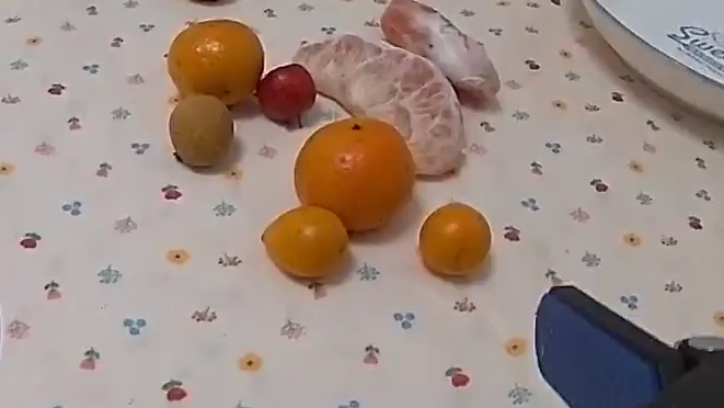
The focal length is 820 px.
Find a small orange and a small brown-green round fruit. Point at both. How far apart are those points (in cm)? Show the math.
Small orange: pixel (355, 166), depth ≈ 27.7 cm
Small brown-green round fruit: pixel (203, 126), depth ≈ 30.4 cm
Offset in the image plane ≈ 5.6 cm
Depth offset = 30.4 - 27.7 = 2.7 cm
Straight-line distance = √(offset in the image plane² + depth offset²) = √(5.6² + 2.7²) = 6.2 cm
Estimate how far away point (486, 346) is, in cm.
25.5
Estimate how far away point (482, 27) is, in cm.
41.0
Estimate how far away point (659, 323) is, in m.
0.265
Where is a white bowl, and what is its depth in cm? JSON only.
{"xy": [720, 23], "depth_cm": 43.5}
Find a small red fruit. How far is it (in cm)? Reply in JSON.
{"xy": [288, 92], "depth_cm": 32.7}
